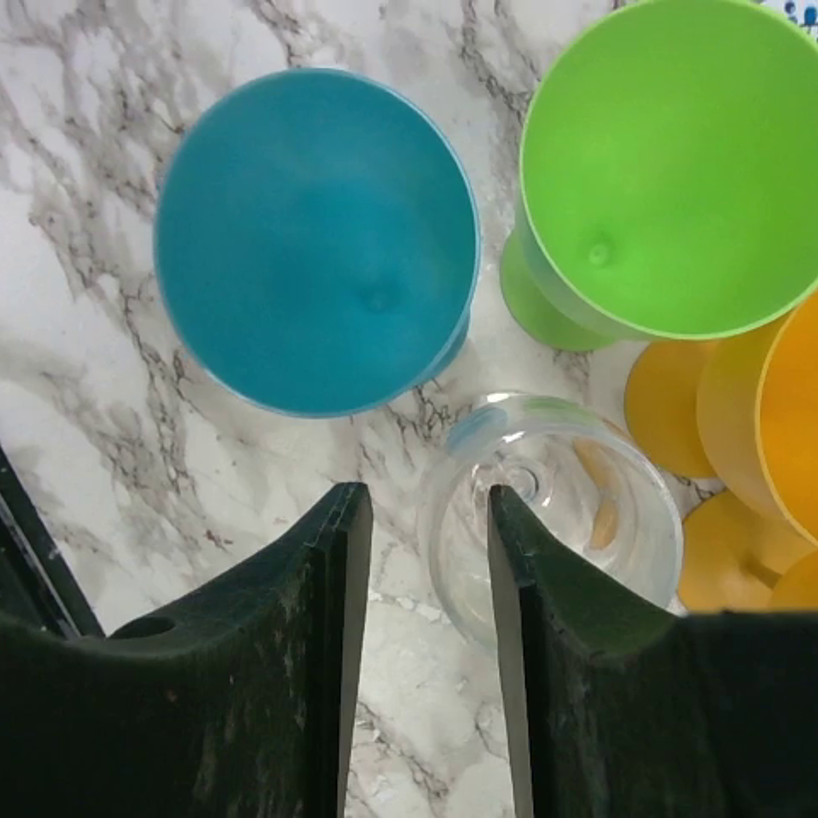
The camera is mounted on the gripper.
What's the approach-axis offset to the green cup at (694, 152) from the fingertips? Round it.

12 cm.

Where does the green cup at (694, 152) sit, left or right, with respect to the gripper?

Right.

